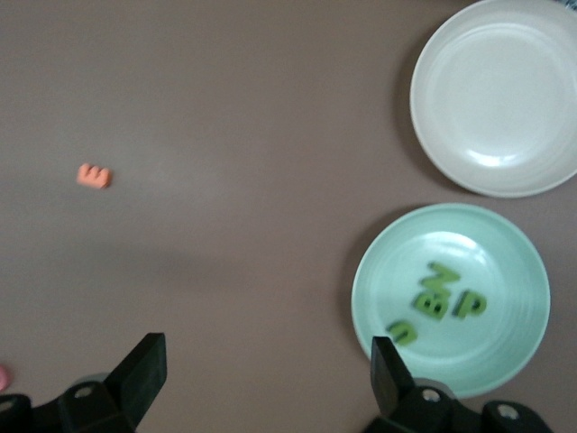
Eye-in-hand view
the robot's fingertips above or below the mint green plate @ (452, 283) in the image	below
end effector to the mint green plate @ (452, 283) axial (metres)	0.208
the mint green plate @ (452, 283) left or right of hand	right
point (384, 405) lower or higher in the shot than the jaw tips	lower
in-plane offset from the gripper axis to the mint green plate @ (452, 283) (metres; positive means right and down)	(0.182, 0.024)
